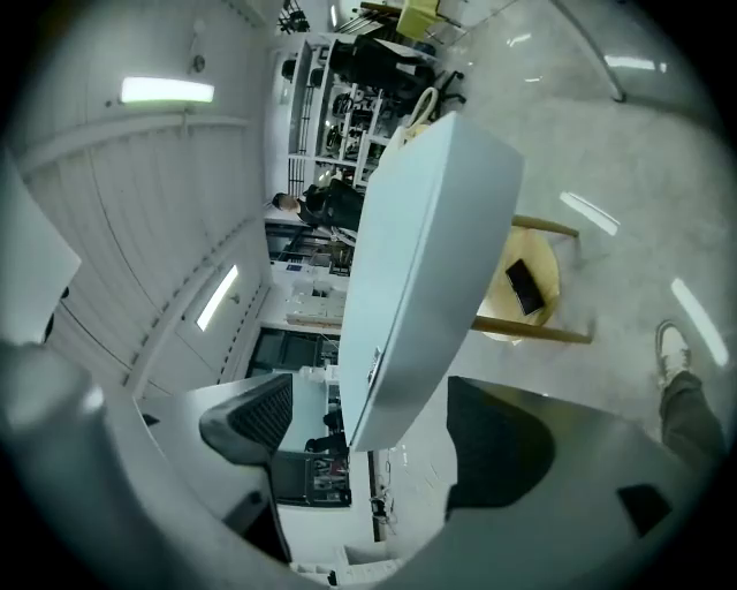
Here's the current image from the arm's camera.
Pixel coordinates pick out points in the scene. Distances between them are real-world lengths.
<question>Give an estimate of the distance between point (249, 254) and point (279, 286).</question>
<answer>about 1.46m</answer>
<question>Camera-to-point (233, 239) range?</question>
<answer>about 2.74m</answer>
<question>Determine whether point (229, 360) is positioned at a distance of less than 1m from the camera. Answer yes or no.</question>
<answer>no</answer>
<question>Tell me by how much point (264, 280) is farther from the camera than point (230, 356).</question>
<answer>about 1.57m</answer>
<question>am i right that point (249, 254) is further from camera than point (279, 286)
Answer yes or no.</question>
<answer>no</answer>
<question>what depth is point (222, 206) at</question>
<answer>about 2.39m</answer>
